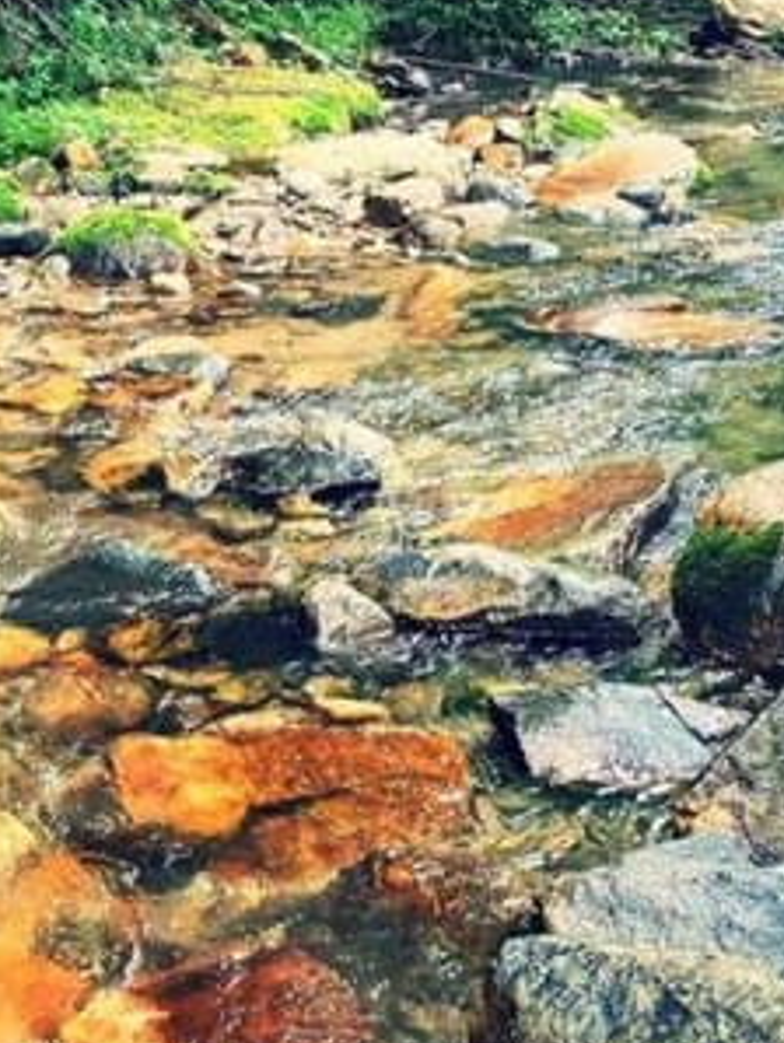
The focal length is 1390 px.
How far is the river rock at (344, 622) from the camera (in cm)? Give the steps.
Edges: (305, 616), (392, 616)
Real span ≈ 23.7 cm
Apparent span = 392 − 305 = 87 px
Depth = focal length × real span ÷ apparent span = 1390 × 23.7 ÷ 87 = 378.7 cm
